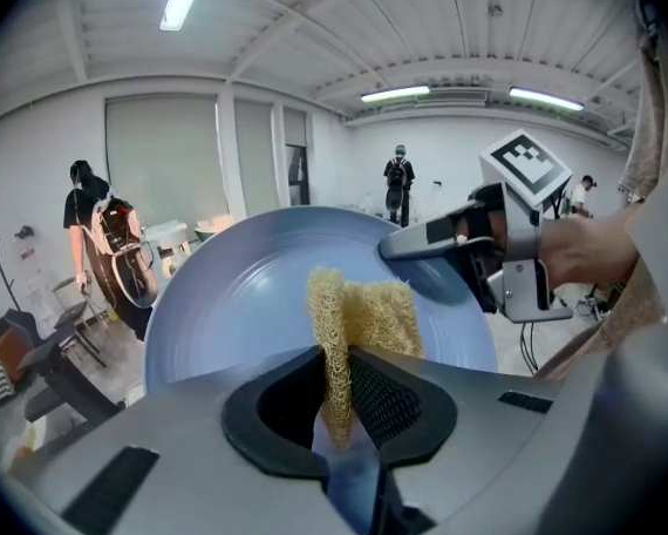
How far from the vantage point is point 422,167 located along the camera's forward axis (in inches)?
136.72

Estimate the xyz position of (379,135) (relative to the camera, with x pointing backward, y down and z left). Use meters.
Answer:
(-3.705, -3.274, -1.133)

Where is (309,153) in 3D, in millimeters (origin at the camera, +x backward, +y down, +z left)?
(-3380, -2461, 515)

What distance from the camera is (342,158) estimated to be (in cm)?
409.8

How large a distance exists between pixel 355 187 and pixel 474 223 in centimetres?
506.3

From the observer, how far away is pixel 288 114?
9.011 ft

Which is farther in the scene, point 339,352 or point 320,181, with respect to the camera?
point 320,181

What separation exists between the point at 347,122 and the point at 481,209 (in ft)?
16.588

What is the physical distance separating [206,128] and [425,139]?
4.211 metres

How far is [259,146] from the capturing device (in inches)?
100.47

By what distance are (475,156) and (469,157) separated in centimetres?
12.7

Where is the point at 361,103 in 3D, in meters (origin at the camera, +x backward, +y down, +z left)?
(-3.173, -3.787, -0.651)

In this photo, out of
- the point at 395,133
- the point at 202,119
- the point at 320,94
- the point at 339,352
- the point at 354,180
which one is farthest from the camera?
the point at 354,180

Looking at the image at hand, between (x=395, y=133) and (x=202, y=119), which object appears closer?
(x=202, y=119)

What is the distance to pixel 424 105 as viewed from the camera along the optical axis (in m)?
2.554

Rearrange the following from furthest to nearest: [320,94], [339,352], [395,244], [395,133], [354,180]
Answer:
1. [354,180]
2. [395,133]
3. [320,94]
4. [395,244]
5. [339,352]

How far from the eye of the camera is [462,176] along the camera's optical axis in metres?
3.039

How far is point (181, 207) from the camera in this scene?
188.3 cm

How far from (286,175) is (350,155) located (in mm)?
2297

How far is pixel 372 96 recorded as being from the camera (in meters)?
2.400

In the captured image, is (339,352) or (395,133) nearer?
(339,352)

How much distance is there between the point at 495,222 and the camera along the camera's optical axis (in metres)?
0.118

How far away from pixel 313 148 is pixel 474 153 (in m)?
3.391
